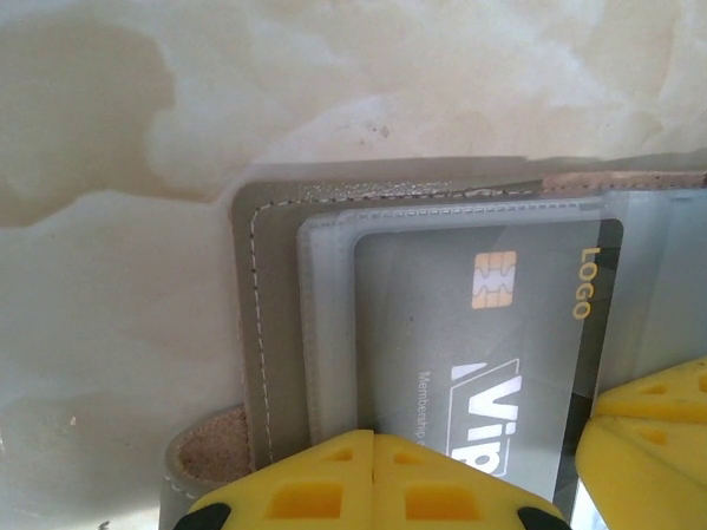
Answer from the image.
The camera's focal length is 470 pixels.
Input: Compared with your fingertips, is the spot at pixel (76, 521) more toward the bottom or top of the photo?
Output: bottom
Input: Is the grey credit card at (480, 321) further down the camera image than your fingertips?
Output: no
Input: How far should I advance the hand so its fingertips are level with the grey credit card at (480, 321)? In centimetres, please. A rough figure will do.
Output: roughly 1cm
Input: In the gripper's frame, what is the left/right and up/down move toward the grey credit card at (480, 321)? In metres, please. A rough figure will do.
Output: 0.02m to the right; 0.03m up
